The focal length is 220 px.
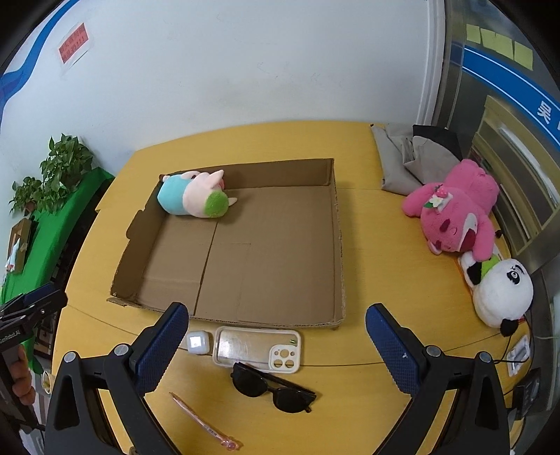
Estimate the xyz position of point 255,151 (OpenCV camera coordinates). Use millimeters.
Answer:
(-74, -290, 670)

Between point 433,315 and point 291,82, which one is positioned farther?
point 291,82

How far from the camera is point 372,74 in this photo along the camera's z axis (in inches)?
21.93

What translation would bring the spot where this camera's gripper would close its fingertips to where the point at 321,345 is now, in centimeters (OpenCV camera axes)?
(7.2, 14.5, 20.1)

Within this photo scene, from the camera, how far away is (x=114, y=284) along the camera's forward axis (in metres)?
0.363

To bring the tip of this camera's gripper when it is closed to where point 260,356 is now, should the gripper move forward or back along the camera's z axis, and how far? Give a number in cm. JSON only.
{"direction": "forward", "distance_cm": 20.2}

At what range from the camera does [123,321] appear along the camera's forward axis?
391mm

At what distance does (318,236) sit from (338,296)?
0.493 feet

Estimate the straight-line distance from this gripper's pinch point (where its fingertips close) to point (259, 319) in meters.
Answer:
0.265

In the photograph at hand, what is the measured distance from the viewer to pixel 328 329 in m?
0.343

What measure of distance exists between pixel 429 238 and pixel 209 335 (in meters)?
0.490

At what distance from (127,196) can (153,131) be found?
14.00 inches

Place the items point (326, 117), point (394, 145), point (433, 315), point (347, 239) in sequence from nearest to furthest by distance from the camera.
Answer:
point (433, 315)
point (347, 239)
point (394, 145)
point (326, 117)

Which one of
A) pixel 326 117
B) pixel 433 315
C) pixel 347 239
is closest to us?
pixel 433 315

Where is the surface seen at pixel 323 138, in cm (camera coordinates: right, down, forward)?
(15.4, -34.2, 67.0)

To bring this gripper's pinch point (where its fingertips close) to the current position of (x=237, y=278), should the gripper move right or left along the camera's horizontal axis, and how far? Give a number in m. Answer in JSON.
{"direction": "left", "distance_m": 0.082}

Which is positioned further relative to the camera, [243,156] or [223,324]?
[243,156]

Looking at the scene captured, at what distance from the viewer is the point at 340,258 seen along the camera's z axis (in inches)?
13.45

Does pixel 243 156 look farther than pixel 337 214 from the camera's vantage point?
Yes

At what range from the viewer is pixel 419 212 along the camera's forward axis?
1.411 ft

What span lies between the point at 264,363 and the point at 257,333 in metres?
0.057

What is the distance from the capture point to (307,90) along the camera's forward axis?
2.160ft

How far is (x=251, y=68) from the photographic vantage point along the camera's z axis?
0.587m

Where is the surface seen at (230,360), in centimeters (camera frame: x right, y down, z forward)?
(-8.4, 21.5, 33.1)

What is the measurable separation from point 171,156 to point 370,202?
756 millimetres

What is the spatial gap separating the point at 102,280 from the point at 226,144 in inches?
24.76

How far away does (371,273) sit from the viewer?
0.390 meters
